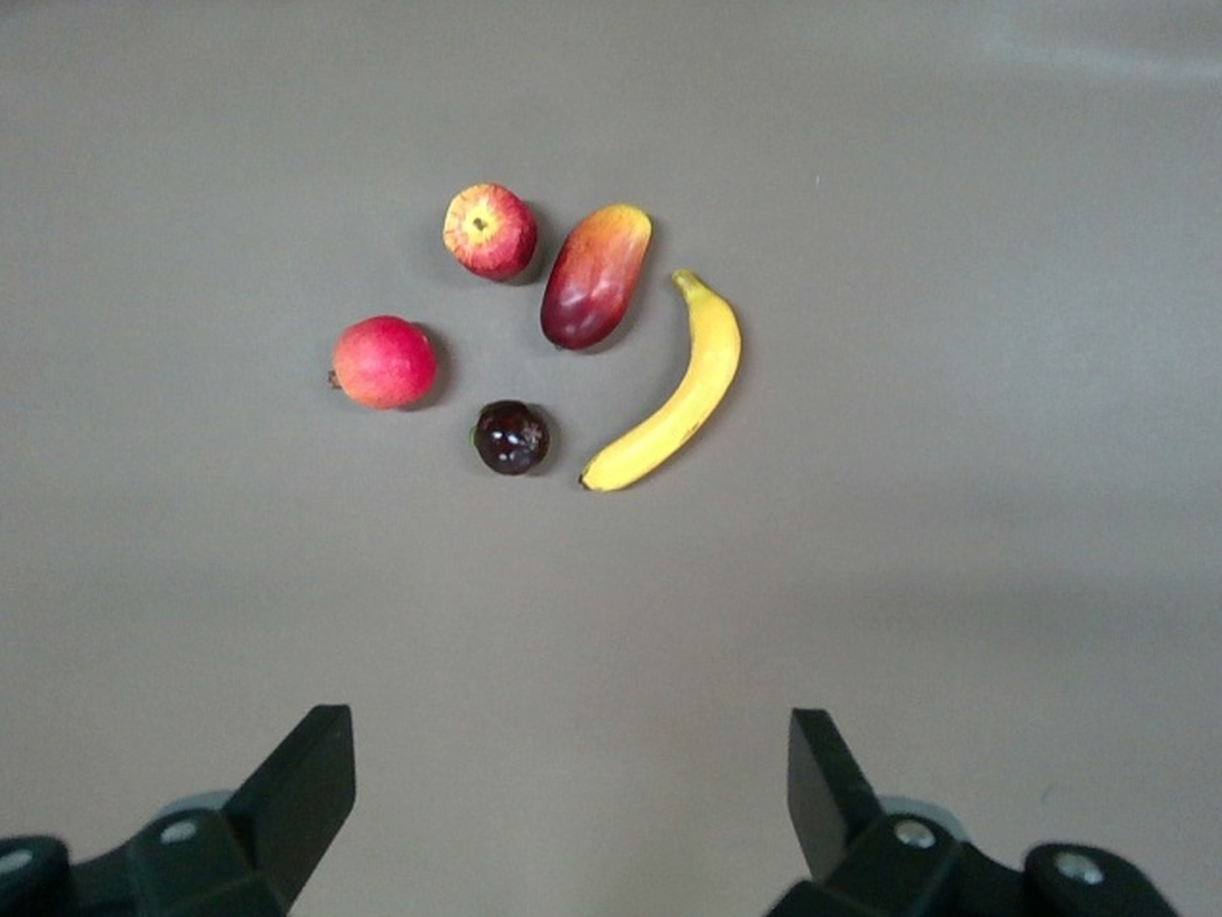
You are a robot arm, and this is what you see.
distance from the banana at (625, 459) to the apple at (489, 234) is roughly 8in
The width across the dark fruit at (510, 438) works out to 2in.
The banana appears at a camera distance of 23in.
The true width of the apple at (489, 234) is 3in.
